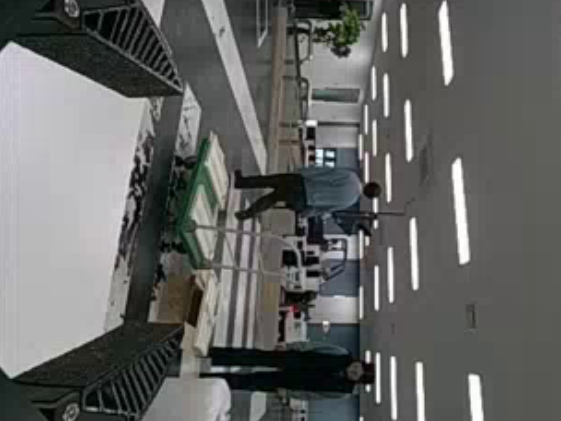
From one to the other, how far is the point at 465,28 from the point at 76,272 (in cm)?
537.3

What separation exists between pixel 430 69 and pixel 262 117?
2885mm

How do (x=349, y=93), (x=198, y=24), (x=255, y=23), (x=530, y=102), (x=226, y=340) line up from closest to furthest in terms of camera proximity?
(x=530, y=102), (x=198, y=24), (x=226, y=340), (x=255, y=23), (x=349, y=93)

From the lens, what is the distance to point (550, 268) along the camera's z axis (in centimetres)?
266.1

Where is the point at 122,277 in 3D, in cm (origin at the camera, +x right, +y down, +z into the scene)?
(-84.2, 36.4, 228.3)

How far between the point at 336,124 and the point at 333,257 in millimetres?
4063

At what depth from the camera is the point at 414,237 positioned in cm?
692.5

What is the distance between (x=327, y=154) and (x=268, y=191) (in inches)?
232.41

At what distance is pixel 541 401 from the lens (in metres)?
2.71

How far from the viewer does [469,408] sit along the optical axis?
13.409 feet

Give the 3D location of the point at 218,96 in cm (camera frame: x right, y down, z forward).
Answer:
(-60.4, -113.7, 409.5)

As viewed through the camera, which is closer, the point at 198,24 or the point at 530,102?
the point at 530,102

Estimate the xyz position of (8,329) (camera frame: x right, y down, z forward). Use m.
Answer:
(-0.283, 0.125, 0.456)

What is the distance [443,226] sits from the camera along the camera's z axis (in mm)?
5303

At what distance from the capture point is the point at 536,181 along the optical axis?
292.2 centimetres

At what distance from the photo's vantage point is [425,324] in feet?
19.88

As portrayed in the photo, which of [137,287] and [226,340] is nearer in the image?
[137,287]

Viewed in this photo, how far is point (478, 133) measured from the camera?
4.15m

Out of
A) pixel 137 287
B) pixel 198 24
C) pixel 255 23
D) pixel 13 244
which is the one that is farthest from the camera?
pixel 255 23

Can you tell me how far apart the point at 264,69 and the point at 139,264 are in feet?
17.24

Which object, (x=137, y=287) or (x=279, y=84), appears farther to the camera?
(x=279, y=84)

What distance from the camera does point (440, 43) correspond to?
5714mm

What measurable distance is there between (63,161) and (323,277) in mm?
10713
